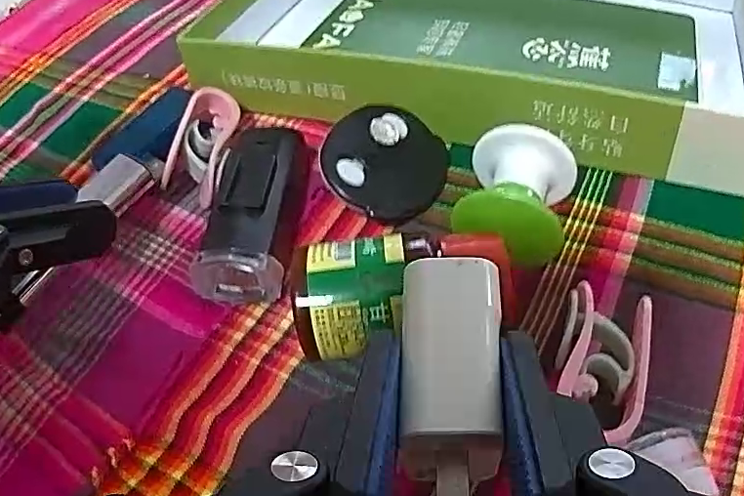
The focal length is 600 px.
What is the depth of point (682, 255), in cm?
18.2
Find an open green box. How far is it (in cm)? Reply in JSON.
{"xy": [448, 97], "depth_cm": 20.8}
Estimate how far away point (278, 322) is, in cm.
17.5
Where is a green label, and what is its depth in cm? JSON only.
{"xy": [351, 297], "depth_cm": 14.3}
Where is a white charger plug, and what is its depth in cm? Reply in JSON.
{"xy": [453, 355], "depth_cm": 10.9}
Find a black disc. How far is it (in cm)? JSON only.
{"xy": [385, 160], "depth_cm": 19.8}
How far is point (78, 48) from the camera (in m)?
0.32
